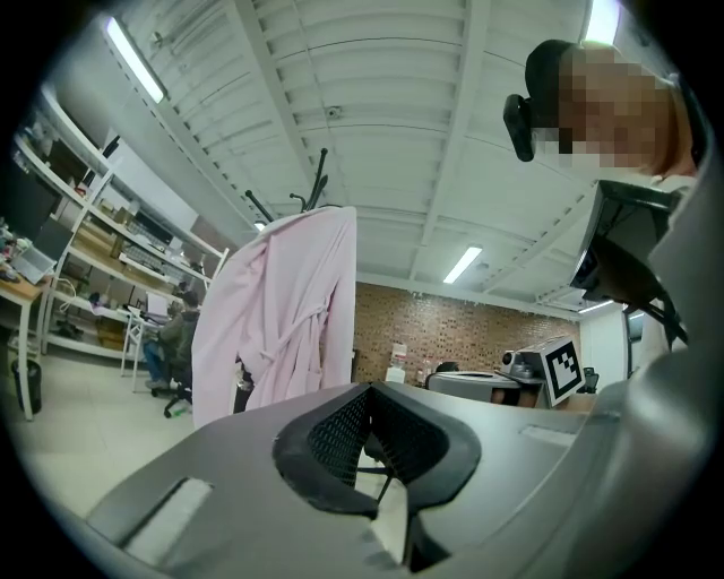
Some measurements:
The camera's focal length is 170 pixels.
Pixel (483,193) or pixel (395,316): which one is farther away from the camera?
pixel (395,316)

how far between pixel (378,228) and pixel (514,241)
206 cm

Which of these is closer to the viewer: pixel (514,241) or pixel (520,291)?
pixel (514,241)

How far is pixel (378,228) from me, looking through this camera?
257 cm

